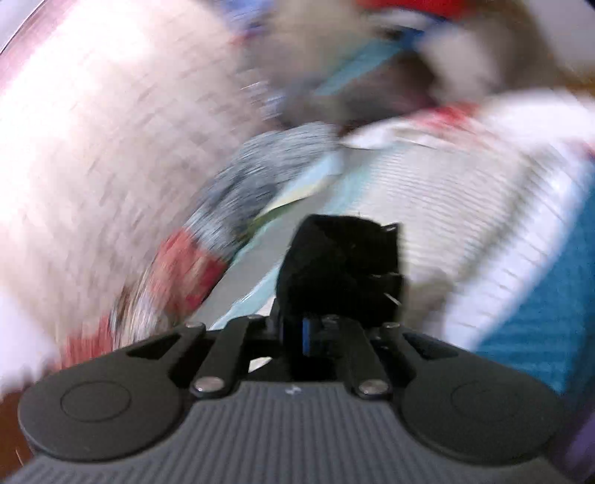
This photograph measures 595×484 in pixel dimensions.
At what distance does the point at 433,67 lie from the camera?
398 mm

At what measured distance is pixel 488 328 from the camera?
6.30 inches

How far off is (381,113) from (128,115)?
4.149ft

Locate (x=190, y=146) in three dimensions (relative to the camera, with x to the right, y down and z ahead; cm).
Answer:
(-52.8, -48.2, 130.1)

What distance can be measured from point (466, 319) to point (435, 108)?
49.1cm

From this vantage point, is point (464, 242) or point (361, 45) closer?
point (464, 242)

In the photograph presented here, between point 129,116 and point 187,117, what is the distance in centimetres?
33.2

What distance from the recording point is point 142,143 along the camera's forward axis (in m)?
1.227

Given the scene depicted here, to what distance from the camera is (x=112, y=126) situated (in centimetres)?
115.7

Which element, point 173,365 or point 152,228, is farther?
point 152,228

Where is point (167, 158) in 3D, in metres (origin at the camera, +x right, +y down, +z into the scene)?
(-0.645, -0.422, 1.281)

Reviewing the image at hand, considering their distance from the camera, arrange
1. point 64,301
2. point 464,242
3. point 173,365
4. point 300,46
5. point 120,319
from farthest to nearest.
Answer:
1. point 64,301
2. point 120,319
3. point 300,46
4. point 464,242
5. point 173,365

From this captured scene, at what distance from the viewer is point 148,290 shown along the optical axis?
1025 mm

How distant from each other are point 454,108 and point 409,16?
0.194 meters

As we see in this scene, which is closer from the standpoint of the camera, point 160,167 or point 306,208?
point 306,208

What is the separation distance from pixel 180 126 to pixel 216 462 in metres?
1.491

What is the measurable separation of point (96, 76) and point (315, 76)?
51.53 inches

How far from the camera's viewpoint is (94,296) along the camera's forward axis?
1.293 meters

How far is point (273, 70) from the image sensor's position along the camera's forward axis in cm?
99.8

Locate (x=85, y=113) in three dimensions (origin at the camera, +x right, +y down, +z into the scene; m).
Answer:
(-1.147, -0.702, 1.093)

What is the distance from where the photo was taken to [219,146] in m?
1.346

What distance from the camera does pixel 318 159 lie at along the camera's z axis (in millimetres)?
743

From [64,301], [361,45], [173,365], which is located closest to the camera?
[173,365]
